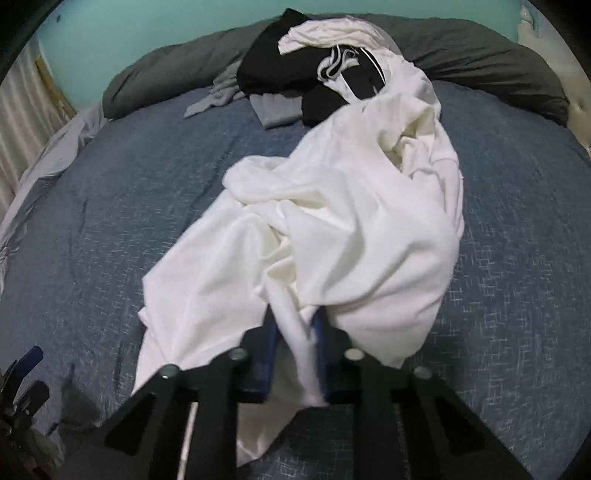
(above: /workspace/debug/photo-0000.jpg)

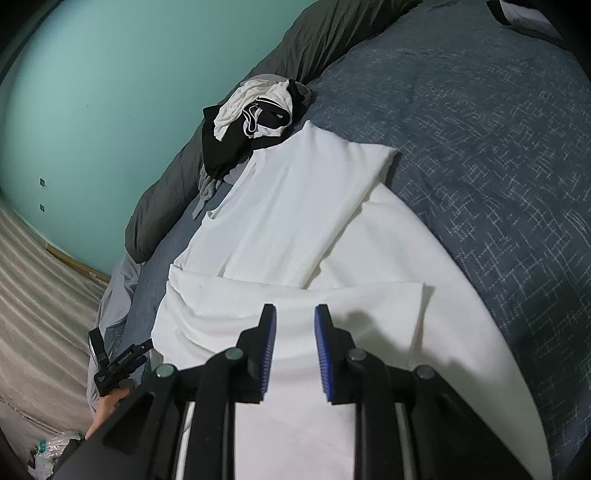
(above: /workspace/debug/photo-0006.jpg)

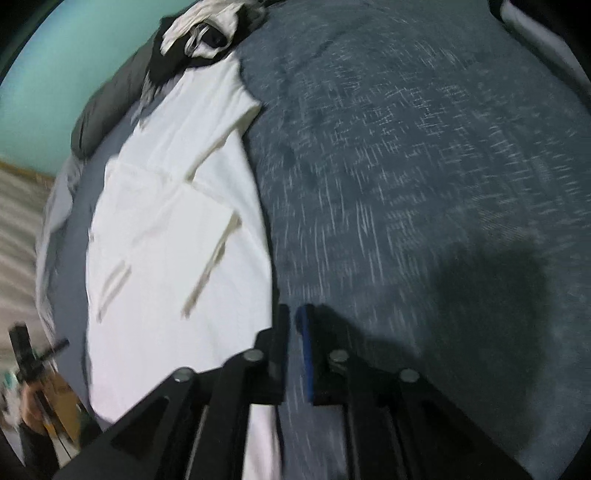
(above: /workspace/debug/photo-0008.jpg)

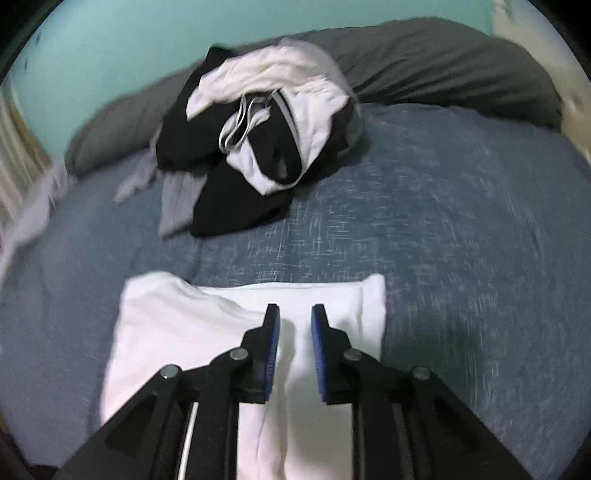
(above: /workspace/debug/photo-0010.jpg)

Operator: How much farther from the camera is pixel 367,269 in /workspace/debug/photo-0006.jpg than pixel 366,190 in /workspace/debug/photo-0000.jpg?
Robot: 24 mm
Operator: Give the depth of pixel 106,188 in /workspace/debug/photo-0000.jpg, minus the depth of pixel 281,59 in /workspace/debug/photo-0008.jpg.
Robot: 102 mm
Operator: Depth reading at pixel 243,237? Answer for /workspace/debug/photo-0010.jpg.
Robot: 250 mm
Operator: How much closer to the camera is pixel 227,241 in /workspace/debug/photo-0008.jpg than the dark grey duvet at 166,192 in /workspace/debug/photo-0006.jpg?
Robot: 665 mm
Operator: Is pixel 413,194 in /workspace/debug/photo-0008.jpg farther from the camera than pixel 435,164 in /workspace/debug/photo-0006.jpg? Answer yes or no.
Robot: no
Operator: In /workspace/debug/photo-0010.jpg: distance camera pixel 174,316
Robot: 173 mm
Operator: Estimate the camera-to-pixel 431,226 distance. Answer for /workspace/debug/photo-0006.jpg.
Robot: 139 mm
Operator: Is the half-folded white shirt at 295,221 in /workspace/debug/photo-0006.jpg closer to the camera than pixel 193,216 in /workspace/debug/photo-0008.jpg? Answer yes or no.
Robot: no
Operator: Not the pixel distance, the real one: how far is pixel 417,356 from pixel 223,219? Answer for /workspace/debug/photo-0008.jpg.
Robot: 169 mm
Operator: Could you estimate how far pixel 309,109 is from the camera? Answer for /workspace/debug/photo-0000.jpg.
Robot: 298 mm
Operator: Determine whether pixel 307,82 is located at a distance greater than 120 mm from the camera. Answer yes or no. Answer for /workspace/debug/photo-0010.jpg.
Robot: yes
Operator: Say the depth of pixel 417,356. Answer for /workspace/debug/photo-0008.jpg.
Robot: 97 mm
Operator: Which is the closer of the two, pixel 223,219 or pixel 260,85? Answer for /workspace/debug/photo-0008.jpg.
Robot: pixel 223,219
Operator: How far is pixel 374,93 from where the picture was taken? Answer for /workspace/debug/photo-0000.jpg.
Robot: 277 mm
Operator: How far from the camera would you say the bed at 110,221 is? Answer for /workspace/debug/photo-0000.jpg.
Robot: 262 mm
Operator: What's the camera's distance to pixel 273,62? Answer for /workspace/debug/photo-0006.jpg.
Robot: 565 mm
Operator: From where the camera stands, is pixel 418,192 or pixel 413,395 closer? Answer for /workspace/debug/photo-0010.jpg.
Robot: pixel 413,395
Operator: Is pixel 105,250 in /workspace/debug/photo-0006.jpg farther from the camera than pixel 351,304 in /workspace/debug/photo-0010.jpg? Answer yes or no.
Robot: yes
